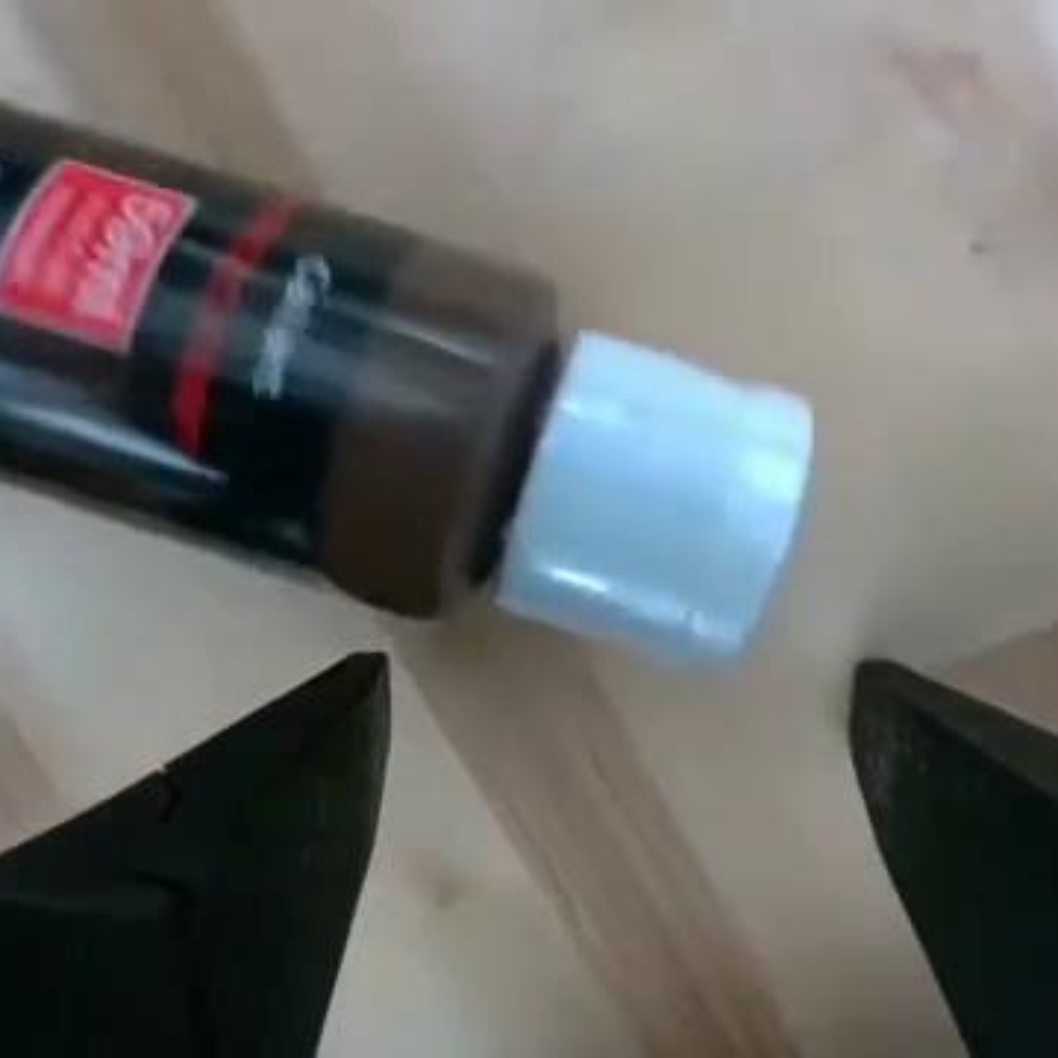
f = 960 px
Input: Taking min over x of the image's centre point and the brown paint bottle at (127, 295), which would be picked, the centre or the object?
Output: the object
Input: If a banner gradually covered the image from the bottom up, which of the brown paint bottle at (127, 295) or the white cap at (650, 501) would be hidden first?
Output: the white cap
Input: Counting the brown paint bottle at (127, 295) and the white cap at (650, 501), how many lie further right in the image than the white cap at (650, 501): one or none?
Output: none
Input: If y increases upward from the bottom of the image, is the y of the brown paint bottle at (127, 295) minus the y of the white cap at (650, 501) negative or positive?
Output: positive
